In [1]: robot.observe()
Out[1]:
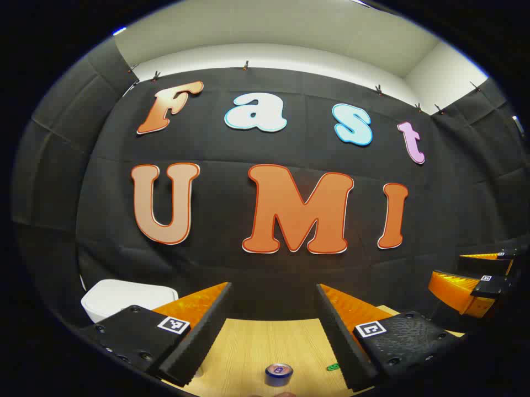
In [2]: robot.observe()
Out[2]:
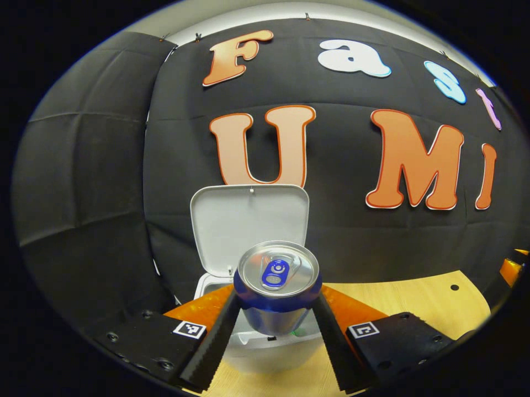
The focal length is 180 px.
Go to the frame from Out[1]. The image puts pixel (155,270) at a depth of 571mm.
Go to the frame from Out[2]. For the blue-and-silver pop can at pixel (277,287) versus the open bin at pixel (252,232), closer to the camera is the blue-and-silver pop can.
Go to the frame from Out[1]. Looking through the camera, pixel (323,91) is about 703mm away.
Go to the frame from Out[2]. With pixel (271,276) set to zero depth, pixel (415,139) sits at 298mm.
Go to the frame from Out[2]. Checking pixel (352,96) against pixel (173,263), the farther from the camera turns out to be pixel (173,263).
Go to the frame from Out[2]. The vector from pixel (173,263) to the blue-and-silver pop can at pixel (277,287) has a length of 767mm.
